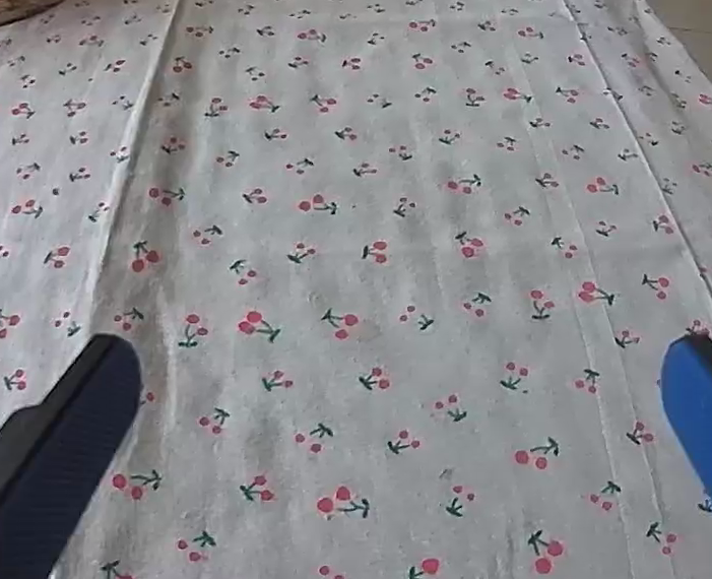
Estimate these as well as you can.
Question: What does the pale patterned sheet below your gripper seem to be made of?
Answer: It seems to be made of woven fabric, such as cotton.

Question: What is the direct line distance between the cherry-print tablecloth at pixel x=324, y=186 and point x=2, y=126? Give it in cm.
Answer: 20.5

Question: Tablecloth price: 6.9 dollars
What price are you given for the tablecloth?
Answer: The tablecloth's price is 6.9 dollars.

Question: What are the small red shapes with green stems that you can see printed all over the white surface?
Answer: They are printed cherries.

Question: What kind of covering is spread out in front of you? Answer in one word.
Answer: Tablecloth

Question: In this picture, how far from the camera is point x=599, y=149? Give it in cm.
Answer: 34.3

